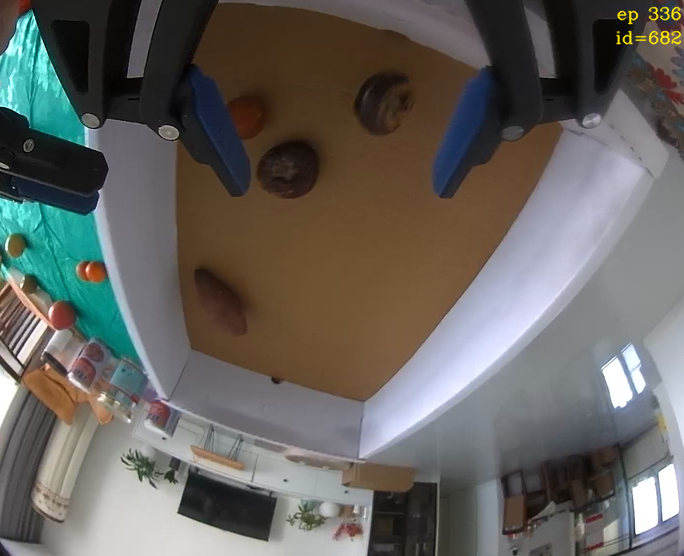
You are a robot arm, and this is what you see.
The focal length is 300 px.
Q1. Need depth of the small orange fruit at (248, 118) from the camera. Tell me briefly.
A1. Somewhere near 0.166 metres.

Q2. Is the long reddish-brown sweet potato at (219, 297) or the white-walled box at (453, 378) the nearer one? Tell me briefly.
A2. The white-walled box is nearer the lens.

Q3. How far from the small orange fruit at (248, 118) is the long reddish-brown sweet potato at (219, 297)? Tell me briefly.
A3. They're about 0.189 metres apart.

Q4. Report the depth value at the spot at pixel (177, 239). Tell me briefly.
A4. I'd estimate 0.274 metres.

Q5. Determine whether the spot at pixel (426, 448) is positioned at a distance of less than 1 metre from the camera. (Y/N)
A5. N

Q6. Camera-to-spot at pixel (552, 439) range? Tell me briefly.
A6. It's roughly 2.084 metres from the lens.

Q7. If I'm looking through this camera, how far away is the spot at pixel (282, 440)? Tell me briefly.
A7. About 0.362 metres from the camera.

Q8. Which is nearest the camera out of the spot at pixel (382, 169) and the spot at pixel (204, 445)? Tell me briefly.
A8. That would be the spot at pixel (382, 169).

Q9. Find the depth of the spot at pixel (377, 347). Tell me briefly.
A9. Roughly 0.342 metres.

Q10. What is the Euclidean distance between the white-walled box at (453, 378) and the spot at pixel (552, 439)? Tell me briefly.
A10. About 3.128 metres.

